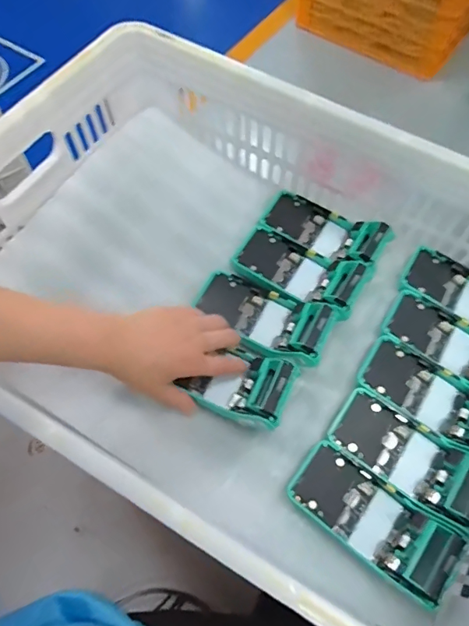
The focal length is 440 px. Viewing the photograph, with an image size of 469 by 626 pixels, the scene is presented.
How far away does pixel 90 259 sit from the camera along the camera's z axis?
1.976 feet

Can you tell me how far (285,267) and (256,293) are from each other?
58 millimetres

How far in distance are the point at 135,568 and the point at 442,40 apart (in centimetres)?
215.8

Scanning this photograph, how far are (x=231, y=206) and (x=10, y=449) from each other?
80.7cm

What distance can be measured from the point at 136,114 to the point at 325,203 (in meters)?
0.31

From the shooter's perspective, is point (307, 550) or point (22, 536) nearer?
point (307, 550)

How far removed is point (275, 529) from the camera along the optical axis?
0.46m

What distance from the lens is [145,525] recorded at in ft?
3.59

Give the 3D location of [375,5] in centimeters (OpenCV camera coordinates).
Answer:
(59.4, -127.6, 183.9)

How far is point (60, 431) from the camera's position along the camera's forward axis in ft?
1.15

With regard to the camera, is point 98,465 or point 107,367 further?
point 107,367

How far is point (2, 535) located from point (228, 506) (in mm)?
803

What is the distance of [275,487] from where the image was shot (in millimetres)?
471

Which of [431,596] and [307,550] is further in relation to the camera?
[307,550]

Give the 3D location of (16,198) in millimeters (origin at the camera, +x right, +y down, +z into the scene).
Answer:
(-262, -138, 554)

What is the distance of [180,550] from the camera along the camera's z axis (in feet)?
3.52

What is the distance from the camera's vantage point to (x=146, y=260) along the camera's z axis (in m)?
0.63

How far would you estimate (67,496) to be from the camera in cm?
107.2

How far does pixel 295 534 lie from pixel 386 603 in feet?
0.35

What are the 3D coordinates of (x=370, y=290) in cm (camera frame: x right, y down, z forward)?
(18.6, -2.9, 59.0)

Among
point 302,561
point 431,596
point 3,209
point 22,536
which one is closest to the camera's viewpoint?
point 431,596

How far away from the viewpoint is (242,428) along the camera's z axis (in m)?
0.51

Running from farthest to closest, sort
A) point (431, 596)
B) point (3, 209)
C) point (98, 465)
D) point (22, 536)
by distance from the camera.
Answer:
1. point (22, 536)
2. point (3, 209)
3. point (431, 596)
4. point (98, 465)
